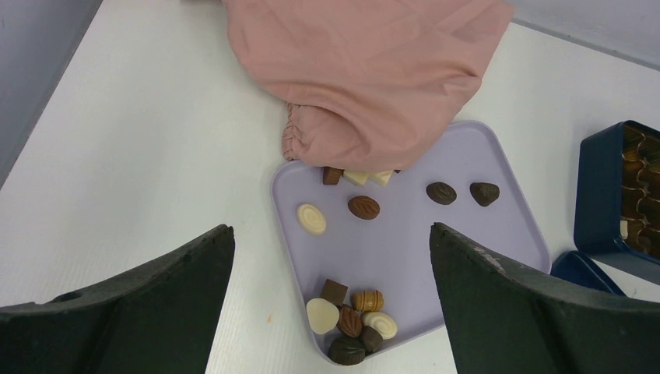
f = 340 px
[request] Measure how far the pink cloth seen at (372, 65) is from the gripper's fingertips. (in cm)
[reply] 30.5 centimeters
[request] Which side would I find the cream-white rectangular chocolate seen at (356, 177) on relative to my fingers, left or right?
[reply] right
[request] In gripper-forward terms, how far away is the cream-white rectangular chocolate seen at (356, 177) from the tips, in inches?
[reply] 6.8 inches
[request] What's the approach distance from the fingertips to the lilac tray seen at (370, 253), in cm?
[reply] 10.1 centimeters
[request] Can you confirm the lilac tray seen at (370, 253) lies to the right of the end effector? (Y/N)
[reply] Y
